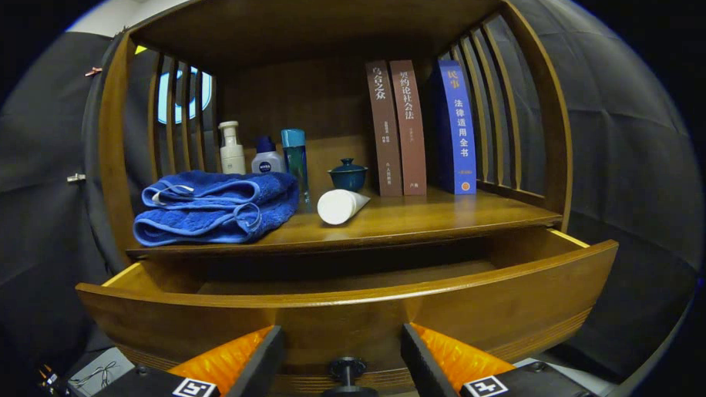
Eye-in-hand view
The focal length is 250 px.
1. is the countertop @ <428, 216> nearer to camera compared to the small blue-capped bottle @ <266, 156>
Yes.
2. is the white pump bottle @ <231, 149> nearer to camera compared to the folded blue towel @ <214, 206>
No.
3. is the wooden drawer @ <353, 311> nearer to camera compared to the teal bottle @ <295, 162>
Yes.
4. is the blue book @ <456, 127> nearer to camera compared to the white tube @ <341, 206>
No.
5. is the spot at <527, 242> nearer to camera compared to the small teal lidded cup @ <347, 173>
Yes.
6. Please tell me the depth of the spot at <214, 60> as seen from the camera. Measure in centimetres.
It's about 40.7 centimetres away.
